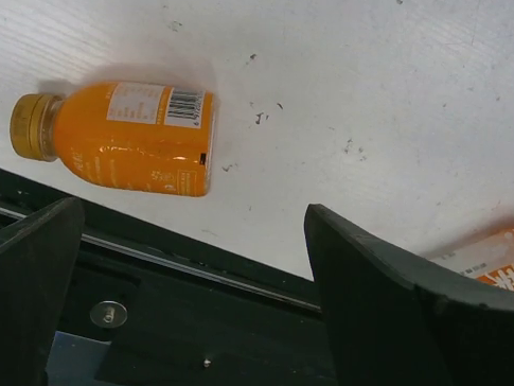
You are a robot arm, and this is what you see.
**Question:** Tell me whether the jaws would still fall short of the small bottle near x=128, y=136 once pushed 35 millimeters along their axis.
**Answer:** yes

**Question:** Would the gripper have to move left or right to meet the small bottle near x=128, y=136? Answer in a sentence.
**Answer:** The small bottle near x=128, y=136 lies to the gripper's left.

